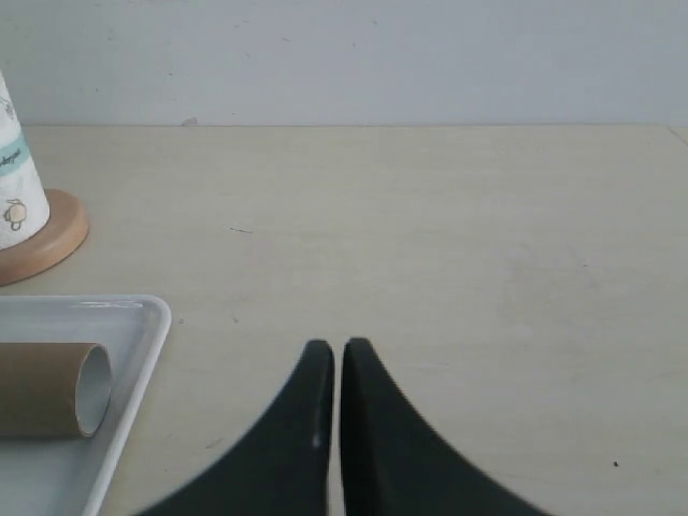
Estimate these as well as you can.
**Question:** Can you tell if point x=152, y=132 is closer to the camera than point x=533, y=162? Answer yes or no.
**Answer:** no

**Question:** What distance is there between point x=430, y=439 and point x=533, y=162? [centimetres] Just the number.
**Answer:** 55.4

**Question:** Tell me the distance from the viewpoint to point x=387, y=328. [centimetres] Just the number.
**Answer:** 37.8

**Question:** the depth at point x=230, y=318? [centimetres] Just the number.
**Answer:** 39.0

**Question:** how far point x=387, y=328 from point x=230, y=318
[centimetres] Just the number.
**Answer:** 11.5

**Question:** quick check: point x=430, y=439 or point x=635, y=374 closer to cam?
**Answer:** point x=430, y=439

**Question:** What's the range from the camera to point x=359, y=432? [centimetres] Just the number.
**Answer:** 8.5

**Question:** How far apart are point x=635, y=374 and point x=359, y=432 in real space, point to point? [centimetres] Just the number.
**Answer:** 32.0

